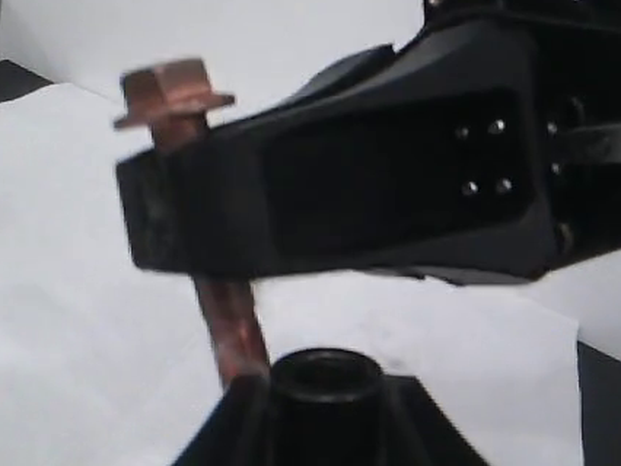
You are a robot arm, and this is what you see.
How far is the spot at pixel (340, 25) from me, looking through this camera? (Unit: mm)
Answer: The camera is 614 mm from the spot at pixel (340, 25).
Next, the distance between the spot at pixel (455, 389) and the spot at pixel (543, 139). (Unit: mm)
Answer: Best guess: 414 mm.
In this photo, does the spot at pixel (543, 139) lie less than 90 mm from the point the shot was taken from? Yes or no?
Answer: no
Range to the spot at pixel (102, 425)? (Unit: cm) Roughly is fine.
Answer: It's 40 cm away.
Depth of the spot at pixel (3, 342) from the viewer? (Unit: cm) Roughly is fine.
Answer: The depth is 43 cm.
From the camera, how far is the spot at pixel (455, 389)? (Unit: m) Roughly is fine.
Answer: Looks like 0.53 m.
